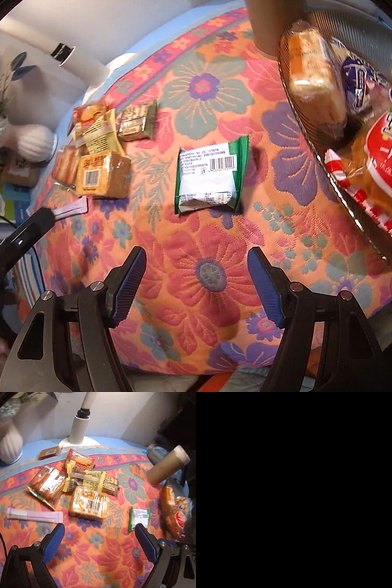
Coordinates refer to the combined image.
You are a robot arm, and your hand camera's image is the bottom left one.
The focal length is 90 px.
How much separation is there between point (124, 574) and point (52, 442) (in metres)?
0.473

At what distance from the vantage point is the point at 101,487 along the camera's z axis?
221 millimetres

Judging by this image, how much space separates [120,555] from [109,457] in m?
0.287

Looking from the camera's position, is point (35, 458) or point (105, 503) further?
point (35, 458)

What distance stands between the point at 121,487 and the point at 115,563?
0.210 meters

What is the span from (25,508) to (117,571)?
0.860 ft

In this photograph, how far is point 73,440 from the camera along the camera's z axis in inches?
10.59

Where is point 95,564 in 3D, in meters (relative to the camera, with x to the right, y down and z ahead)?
(-0.007, 0.160, 0.153)

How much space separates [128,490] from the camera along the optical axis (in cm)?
27.4

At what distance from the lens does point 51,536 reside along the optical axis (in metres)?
0.076

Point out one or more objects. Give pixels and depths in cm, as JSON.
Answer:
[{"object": "small brown packet", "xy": [49, 452], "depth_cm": 22.3}, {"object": "brown tumbler", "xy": [167, 467], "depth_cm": 24.6}, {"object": "lilac stick packet", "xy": [34, 516], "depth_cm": 15.7}, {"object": "orange cake pack", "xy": [89, 504], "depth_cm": 17.6}, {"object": "yellow pack", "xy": [89, 479], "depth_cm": 20.1}, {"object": "floral cloth", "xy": [98, 550], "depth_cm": 17.1}]

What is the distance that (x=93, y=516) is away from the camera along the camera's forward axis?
17.4 centimetres

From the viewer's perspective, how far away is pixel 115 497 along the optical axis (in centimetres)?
24.7

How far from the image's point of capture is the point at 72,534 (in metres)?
0.172

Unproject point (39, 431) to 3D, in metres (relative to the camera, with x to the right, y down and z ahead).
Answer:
(-0.207, -0.216, 0.235)

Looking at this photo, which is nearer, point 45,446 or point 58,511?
point 58,511

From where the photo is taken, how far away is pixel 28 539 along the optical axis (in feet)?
0.430

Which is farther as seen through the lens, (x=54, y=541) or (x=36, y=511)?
(x=36, y=511)
